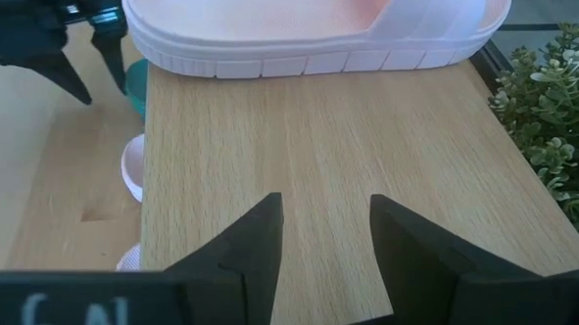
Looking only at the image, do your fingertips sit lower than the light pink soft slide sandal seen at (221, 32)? Yes.
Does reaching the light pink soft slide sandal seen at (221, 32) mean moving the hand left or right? For alignment with the light pink soft slide sandal seen at (221, 32), the direction of travel is left.
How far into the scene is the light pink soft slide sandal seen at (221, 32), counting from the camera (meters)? Measured from the camera, the light pink soft slide sandal seen at (221, 32) is 0.164 meters away.
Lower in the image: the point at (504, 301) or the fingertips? The point at (504, 301) is lower in the image.
